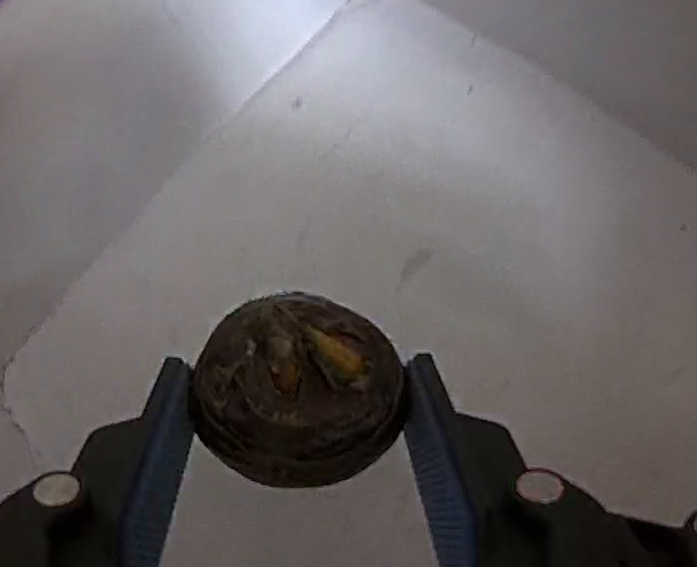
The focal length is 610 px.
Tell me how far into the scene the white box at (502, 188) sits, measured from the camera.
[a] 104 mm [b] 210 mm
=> [b] 210 mm
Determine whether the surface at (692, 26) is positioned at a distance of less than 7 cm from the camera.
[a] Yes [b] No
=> [b] No
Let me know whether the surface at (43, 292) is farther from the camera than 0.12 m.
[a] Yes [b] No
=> [a] Yes
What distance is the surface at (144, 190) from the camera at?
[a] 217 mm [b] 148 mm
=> [a] 217 mm
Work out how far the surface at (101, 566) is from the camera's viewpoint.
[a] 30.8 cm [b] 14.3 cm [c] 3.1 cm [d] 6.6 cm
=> [d] 6.6 cm
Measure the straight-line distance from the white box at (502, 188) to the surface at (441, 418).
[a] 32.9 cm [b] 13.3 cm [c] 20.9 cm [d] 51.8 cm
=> [b] 13.3 cm
